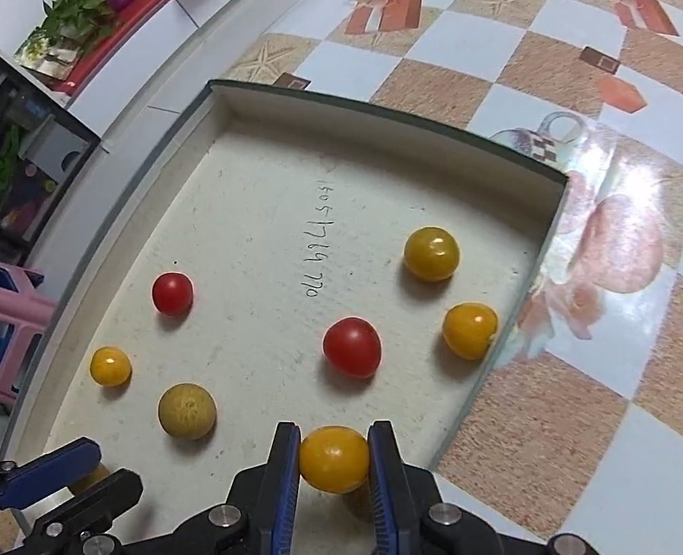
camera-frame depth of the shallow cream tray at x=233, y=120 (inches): 10
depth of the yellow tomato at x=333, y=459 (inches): 4
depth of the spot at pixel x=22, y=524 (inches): 6
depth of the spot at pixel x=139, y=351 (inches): 8
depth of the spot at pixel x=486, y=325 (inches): 6
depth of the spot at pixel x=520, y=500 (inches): 5
